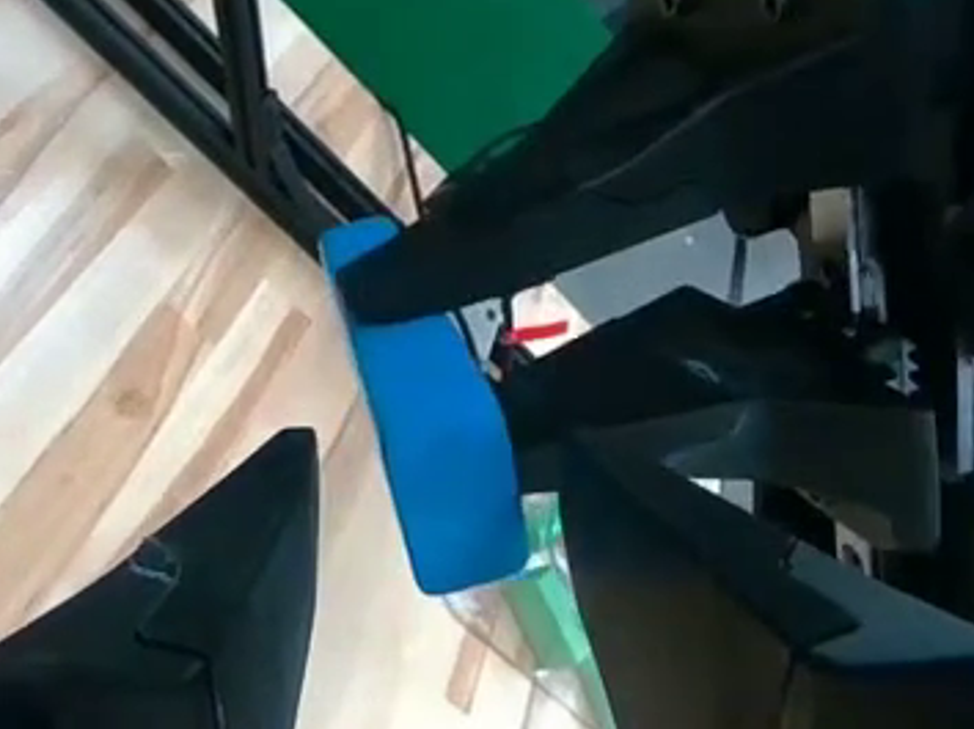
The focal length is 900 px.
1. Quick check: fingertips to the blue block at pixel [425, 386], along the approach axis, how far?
5 millimetres.
